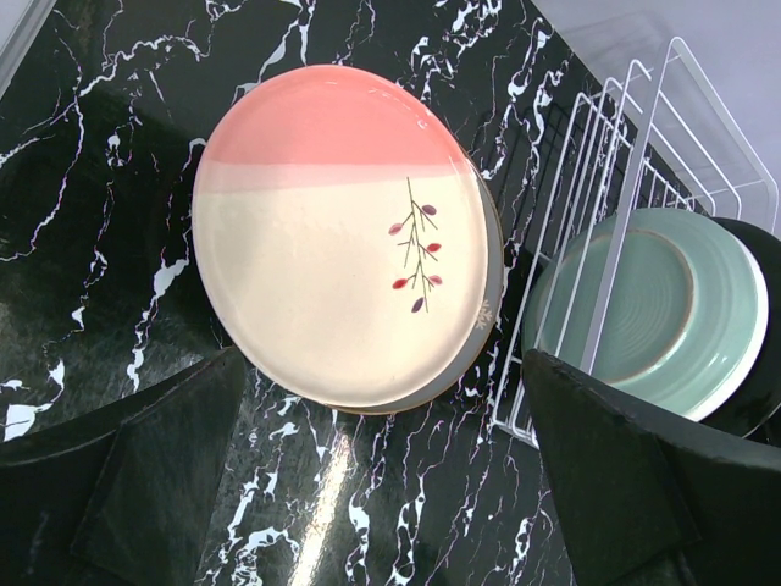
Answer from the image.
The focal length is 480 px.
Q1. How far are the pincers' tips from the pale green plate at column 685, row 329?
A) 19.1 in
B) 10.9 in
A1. B)

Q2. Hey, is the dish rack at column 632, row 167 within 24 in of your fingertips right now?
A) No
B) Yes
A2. B)

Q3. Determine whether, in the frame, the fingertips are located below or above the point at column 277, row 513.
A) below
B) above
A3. B)

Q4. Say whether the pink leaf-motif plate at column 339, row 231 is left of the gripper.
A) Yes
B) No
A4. A)

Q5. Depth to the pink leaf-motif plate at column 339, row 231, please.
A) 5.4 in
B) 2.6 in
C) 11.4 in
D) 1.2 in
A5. C)

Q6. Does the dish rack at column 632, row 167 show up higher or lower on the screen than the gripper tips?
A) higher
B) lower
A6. A)

